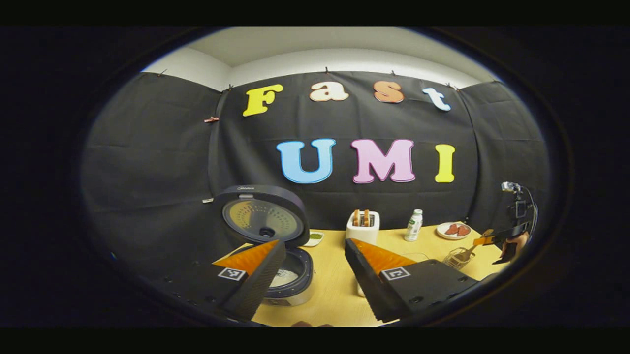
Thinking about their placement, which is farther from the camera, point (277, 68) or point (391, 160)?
point (277, 68)

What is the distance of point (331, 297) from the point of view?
328 millimetres

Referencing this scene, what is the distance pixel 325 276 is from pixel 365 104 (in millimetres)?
983

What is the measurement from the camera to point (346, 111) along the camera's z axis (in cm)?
82.1

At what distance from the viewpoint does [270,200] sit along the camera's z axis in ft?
0.985

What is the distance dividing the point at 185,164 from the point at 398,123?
1344 mm

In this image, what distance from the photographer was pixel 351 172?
85.5 centimetres

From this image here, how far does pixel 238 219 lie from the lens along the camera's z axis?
1.226 ft

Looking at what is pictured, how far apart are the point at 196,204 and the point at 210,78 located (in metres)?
1.197

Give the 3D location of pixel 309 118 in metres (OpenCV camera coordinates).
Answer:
(-0.029, -0.412, 0.868)

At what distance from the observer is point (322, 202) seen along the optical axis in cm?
91.0

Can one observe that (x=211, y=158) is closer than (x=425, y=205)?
No

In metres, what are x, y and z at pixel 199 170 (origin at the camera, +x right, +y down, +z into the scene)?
(-0.798, -0.075, 0.879)

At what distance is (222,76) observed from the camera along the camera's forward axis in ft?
3.149

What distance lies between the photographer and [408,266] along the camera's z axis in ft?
0.230

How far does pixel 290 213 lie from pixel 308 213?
2.020 feet
